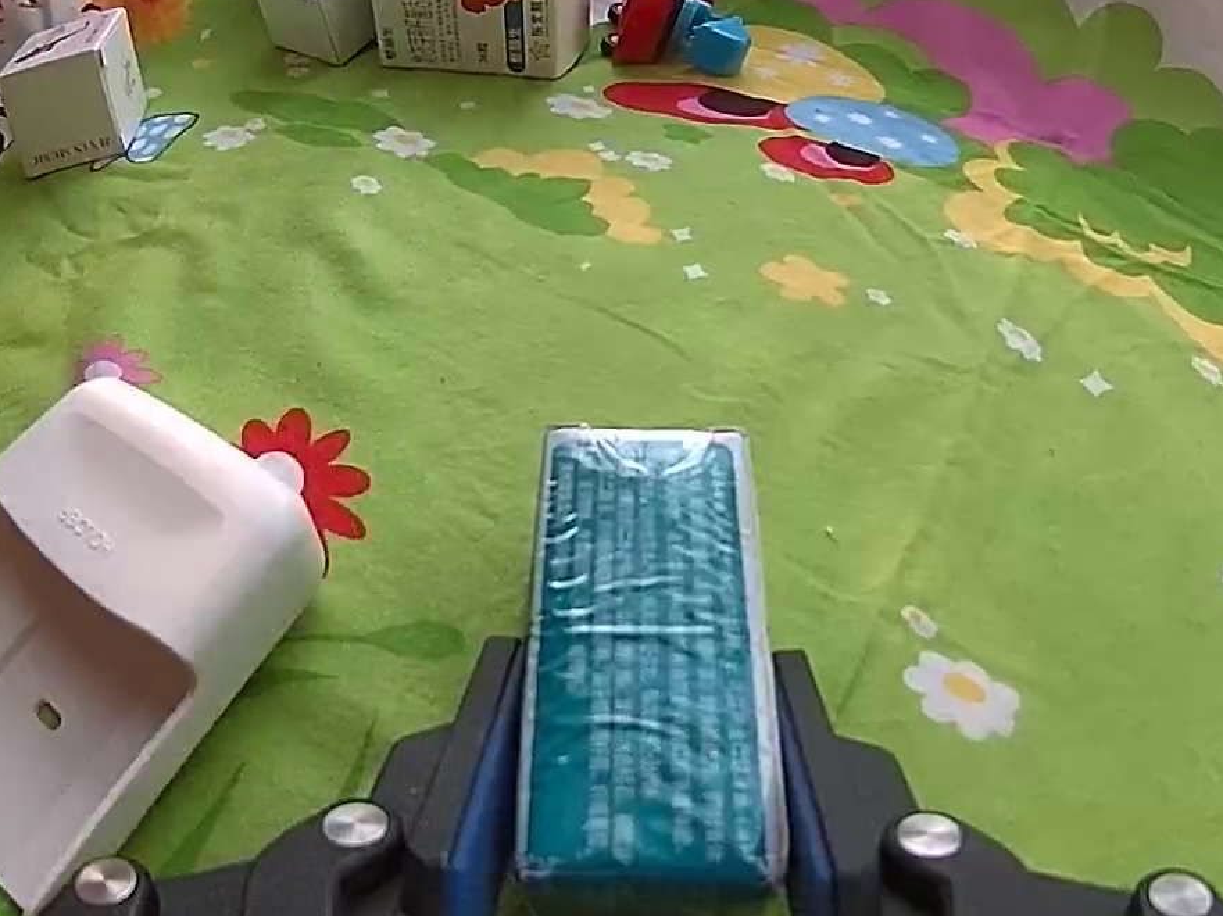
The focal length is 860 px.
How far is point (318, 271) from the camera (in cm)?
19.3
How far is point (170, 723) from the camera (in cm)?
10.7
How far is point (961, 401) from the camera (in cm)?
17.4
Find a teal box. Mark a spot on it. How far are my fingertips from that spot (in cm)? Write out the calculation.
Where the fingertips would meet: at (658, 683), depth ≈ 12.9 cm
Teal box: at (647, 655), depth ≈ 10.1 cm
Forward = object depth - fingertip depth = 10.1 - 12.9 = -2.8 cm
Right of the fingertips ≈ -0.2 cm
Down from the fingertips ≈ -1.1 cm
Straight-line distance = sqrt(forward^2 + right^2 + down^2) = sqrt((-2.8)^2 + (-0.2)^2 + (-1.1)^2) = 3.0 cm
